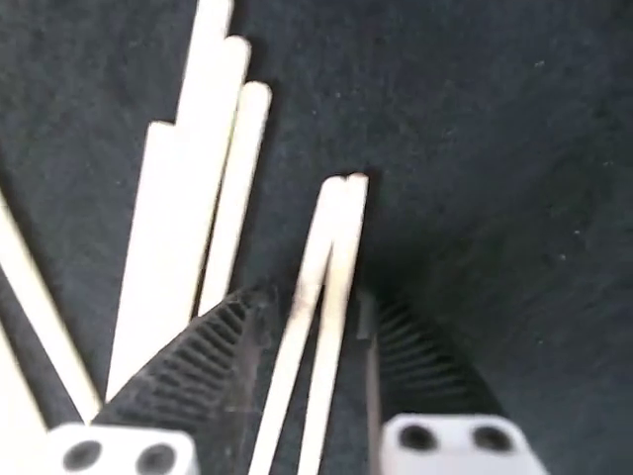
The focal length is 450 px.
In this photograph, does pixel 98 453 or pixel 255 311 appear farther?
pixel 255 311

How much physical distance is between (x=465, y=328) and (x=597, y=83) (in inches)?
2.66

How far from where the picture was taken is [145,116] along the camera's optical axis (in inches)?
4.07

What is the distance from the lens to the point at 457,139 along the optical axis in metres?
0.105

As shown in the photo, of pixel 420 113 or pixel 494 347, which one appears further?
pixel 494 347

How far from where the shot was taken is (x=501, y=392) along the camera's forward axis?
0.433ft

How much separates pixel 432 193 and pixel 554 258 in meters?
0.037

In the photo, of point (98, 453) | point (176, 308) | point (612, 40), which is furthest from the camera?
point (176, 308)

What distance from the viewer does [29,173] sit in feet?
0.356

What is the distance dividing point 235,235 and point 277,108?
0.032 meters

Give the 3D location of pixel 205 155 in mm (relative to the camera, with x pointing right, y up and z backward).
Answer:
(-24, 17, -104)

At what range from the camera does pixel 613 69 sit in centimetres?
9.9

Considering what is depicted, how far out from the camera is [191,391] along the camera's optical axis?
88 mm

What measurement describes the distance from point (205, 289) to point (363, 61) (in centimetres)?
6.8

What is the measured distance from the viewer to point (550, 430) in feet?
0.450

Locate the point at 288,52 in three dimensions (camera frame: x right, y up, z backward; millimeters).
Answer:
(-5, 39, -98)

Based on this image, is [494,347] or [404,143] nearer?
[404,143]

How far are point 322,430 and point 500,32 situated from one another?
11.6 cm

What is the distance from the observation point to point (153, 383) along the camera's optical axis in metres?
0.089

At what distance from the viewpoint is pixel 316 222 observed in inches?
4.38

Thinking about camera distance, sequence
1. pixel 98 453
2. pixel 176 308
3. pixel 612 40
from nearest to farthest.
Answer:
pixel 98 453 → pixel 612 40 → pixel 176 308

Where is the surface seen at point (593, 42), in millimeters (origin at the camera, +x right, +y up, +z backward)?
(61, 41, -97)

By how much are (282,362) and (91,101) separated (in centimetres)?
8.2
